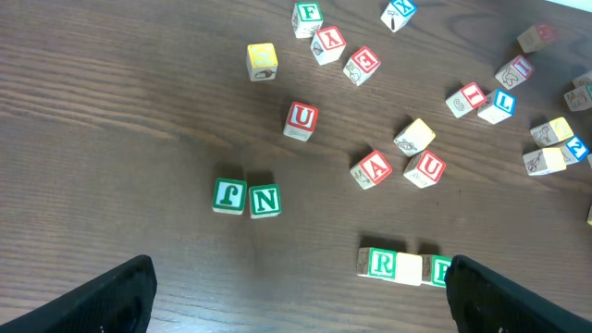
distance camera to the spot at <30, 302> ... 10.4 in
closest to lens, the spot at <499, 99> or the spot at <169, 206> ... The spot at <169, 206>
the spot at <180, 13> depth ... 14.6 in
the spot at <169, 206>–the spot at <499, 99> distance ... 16.9 in
